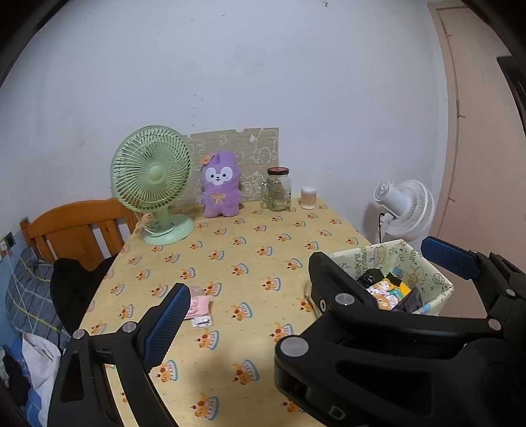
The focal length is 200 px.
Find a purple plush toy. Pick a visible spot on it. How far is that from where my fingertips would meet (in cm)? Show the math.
Where the fingertips would meet: pixel (264, 282), depth ≈ 13.1 cm
Purple plush toy: pixel (220, 174), depth ≈ 62.7 cm
Ahead = object depth - fingertip depth = 62.7 - 13.1 = 49.6 cm
Right of the fingertips ≈ -14.5 cm
Down from the fingertips ≈ -21.4 cm
Straight-line distance = sqrt(ahead^2 + right^2 + down^2) = sqrt(49.6^2 + (-14.5)^2 + (-21.4)^2) = 55.9 cm
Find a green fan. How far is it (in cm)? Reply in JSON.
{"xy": [150, 163], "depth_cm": 38.8}
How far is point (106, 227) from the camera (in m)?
0.66
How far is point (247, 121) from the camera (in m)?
0.63
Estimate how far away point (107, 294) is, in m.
0.34
